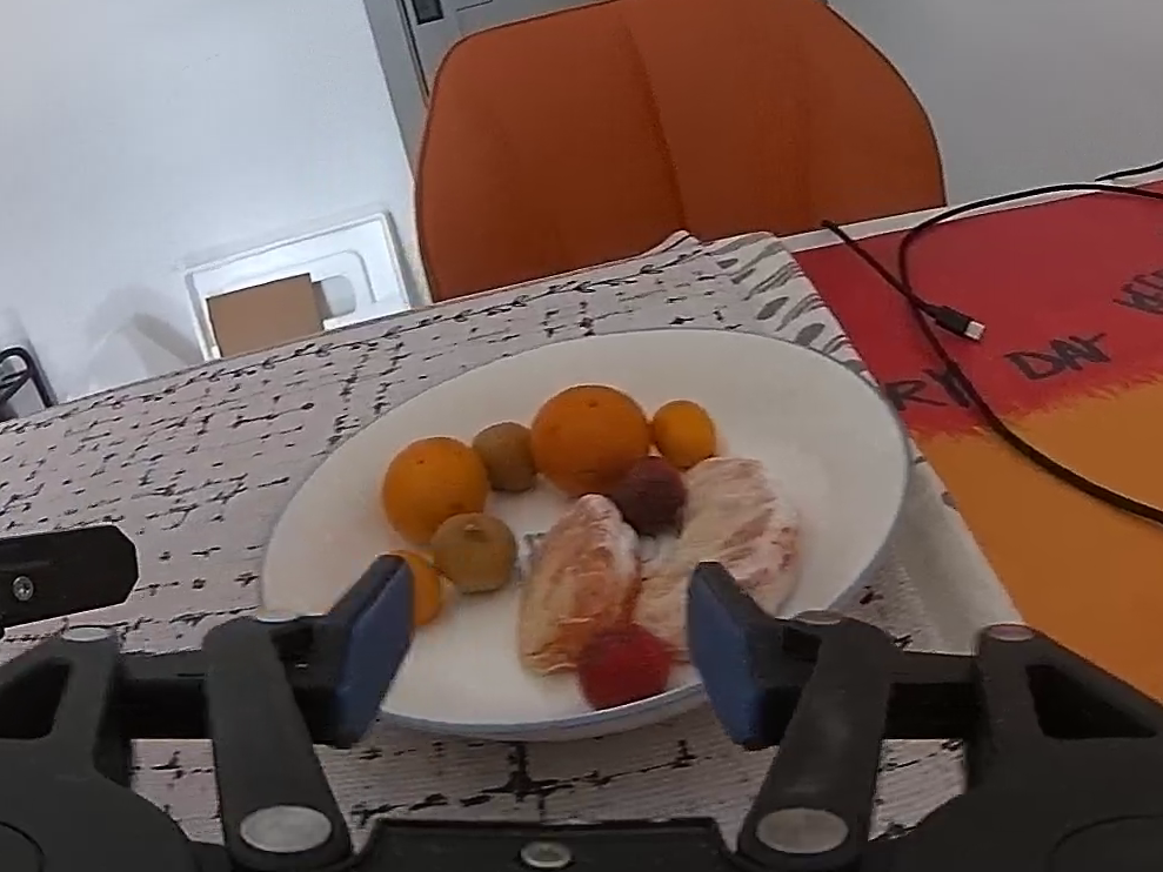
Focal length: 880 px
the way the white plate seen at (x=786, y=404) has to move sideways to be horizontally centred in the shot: left.
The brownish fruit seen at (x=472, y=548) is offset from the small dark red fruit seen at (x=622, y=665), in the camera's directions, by 4.3 centimetres left, 1.9 centimetres up and 6.0 centimetres forward.
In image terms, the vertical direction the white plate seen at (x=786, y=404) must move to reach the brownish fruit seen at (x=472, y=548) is down.
